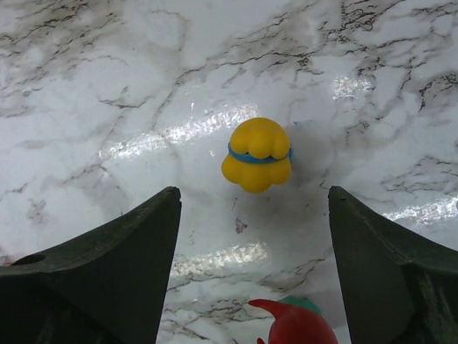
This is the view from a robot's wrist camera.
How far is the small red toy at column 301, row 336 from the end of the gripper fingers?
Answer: That's about 6.4 cm.
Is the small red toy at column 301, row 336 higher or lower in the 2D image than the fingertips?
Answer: In the 2D image, the small red toy at column 301, row 336 appears lower than the fingertips.
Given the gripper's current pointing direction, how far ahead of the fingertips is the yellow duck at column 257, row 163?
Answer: The yellow duck at column 257, row 163: 1.1 cm.
